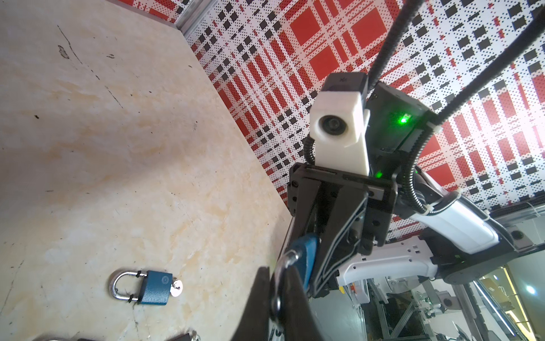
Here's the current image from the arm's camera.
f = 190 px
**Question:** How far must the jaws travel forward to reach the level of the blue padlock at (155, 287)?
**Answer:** 4.1 inches

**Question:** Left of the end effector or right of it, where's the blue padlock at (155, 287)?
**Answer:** Left

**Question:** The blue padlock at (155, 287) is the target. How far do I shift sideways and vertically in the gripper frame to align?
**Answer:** Left by 6.4 inches; down by 6.4 inches

